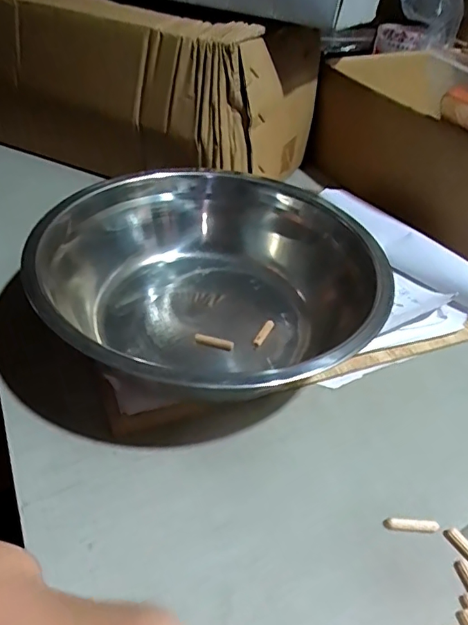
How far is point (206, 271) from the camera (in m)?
0.354
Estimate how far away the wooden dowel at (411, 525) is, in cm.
29.2
